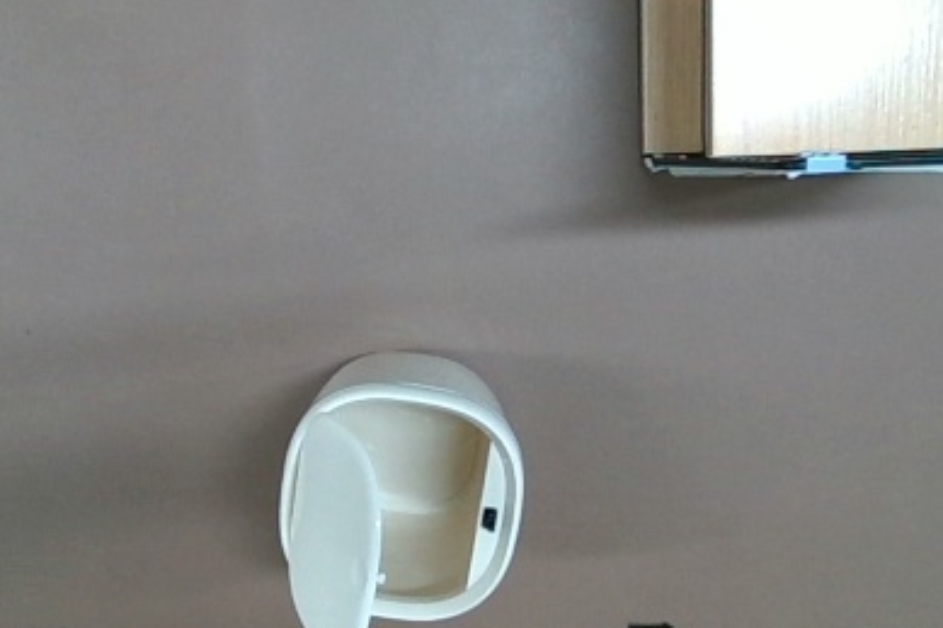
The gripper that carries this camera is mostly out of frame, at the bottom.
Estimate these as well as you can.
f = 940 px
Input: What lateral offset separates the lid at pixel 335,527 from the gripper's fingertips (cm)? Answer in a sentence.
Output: Taken left-right from the claw, the lid at pixel 335,527 is located 3.7 centimetres to the left.
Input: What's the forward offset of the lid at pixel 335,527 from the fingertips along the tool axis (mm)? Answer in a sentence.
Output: Looking down the gripper's axis, the fingertips are behind the lid at pixel 335,527 by 347 millimetres.
